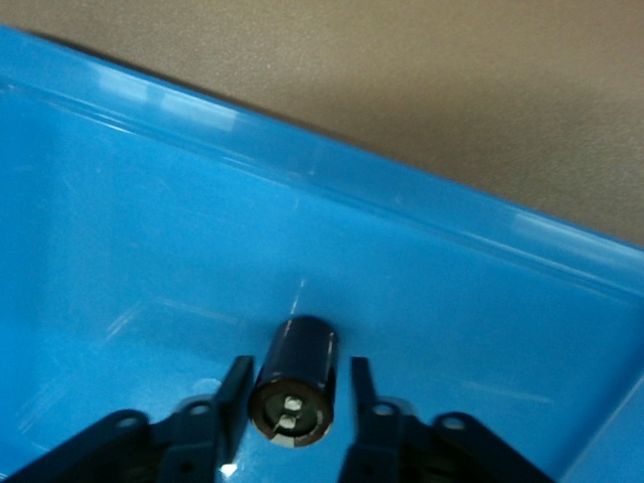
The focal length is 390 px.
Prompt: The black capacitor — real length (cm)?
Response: approx. 5 centimetres

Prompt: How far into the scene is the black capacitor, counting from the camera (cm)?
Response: approx. 13 centimetres

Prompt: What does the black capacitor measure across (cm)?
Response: approx. 3 centimetres

